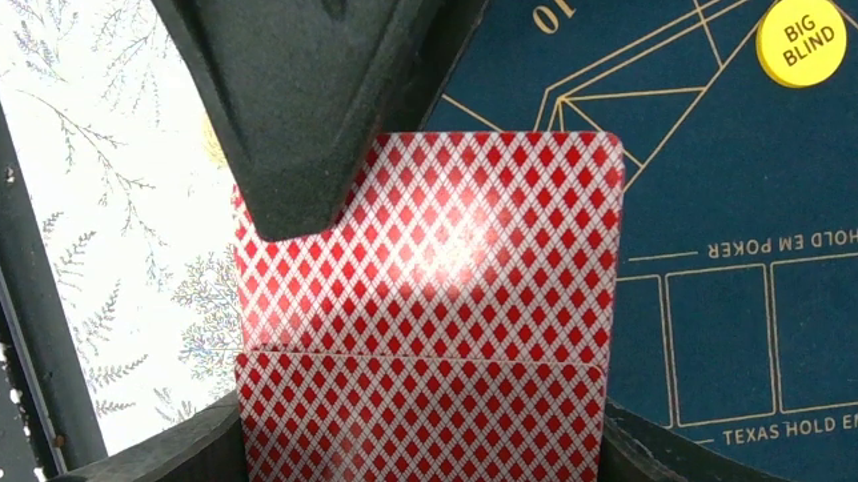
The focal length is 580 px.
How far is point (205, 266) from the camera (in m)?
0.314
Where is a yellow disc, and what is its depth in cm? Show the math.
Pixel: (801, 40)
Opposite edges: (757, 39), (846, 39)
Size in the image = 846 - 757 = 89 px
True size: about 5.2 cm
Distance from the camera = focal length * true size / size in the image = 580 * 5.2 / 89 = 33.9 cm
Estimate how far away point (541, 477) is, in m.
0.099
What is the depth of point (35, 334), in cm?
31.1
